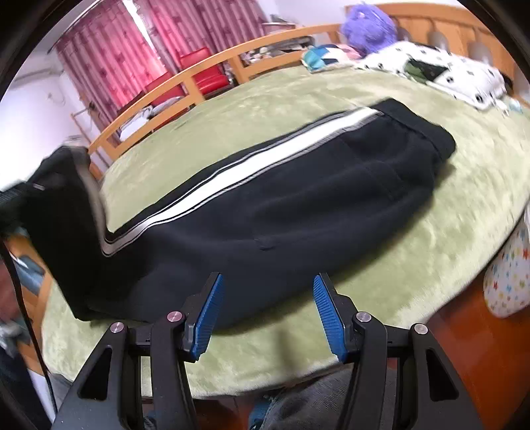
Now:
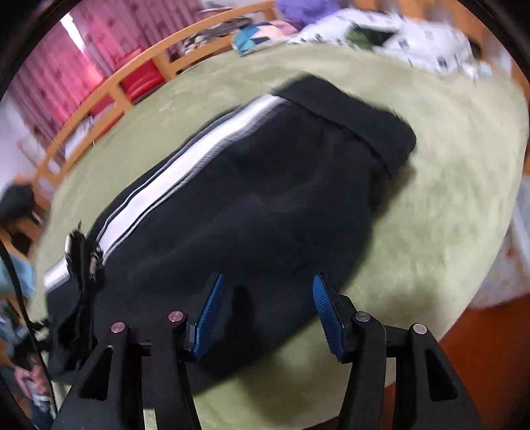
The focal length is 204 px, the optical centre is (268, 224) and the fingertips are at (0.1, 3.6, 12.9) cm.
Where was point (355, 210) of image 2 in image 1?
[424, 177]
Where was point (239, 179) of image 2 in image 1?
[353, 154]
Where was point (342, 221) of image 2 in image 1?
[418, 181]
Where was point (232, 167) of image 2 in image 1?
[347, 146]
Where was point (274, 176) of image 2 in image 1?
[378, 152]
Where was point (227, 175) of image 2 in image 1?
[342, 151]
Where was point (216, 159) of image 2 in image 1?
[333, 140]
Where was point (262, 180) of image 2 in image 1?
[369, 155]
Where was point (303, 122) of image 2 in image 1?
[394, 126]
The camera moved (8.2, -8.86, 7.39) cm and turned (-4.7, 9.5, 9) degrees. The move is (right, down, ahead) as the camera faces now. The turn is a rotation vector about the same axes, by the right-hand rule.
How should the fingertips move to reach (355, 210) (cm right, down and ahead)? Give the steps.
Same point in image 1: (424, 177)
Lens distortion: too large to triangulate
Estimated depth ≈ 13.7 cm
Right of the camera ≈ 6.3 cm
Down from the camera ≈ -1.0 cm
Offset = (right, down, depth) − fingertips = (6.3, -1.0, 13.7) − (0.1, 3.6, 12.9) = (6.2, -4.6, 0.8) cm
Between the fingers? no
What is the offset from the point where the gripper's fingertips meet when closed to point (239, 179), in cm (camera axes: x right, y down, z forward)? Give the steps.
Same point in image 1: (353, 154)
Lens distortion: too large to triangulate
Estimated depth ≈ 17.3 cm
Right of the camera = (x − centre x) × depth ÷ focal length = (239 − 268) × 17.3 ÷ 204 = -2.5 cm
Down from the camera = (y − centre y) × depth ÷ focal length = (179 − 224) × 17.3 ÷ 204 = -3.8 cm
Offset = (right, down, depth) − fingertips = (-2.5, -3.8, 17.3) − (0.1, 3.6, 12.9) = (-2.6, -7.4, 4.4) cm
Between the fingers? no
